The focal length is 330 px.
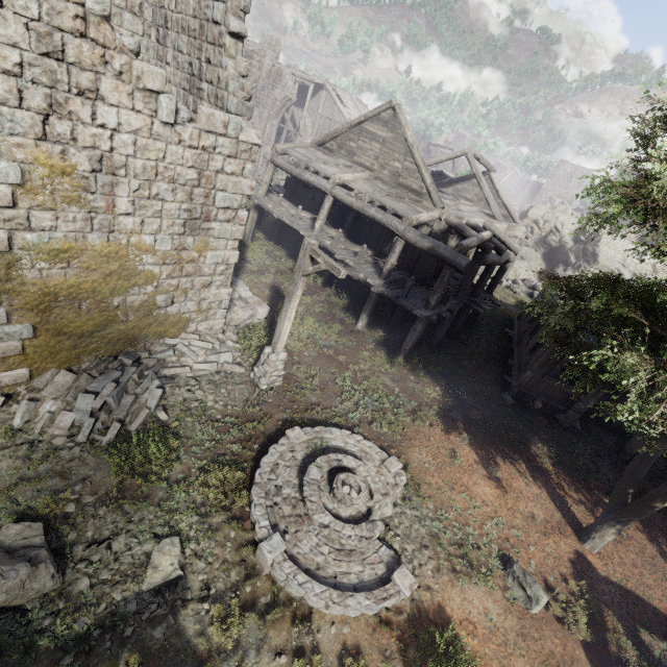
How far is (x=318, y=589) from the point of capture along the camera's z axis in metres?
5.99

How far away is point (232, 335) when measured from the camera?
468 inches

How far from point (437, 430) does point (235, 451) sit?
21.7 feet

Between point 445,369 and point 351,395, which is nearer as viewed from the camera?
point 351,395

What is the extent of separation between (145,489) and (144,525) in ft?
2.52

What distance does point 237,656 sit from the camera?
5.36 metres

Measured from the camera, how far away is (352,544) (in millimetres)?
6766

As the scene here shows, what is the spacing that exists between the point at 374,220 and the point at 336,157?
218 inches

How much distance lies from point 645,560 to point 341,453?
354 inches

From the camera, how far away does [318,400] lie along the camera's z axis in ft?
35.1

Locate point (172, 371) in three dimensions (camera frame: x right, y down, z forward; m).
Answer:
(-4.68, 1.11, 9.70)

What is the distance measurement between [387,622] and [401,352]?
9159mm

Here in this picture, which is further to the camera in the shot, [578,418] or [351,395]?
[578,418]

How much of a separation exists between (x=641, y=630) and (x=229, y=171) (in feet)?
47.5

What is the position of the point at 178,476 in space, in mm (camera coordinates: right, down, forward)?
(-3432, 3177, 7395)

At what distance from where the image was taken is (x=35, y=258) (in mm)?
6711

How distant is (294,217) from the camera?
16.5 metres

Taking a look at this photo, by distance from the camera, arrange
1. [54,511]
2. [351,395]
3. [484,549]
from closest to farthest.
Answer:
[54,511]
[484,549]
[351,395]

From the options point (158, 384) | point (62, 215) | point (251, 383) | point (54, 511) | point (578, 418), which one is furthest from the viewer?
point (578, 418)

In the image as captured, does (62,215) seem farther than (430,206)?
No

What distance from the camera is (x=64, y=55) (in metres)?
5.39

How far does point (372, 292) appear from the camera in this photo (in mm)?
14484

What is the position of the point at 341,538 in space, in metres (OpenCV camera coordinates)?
(0.16, 4.07, 6.63)
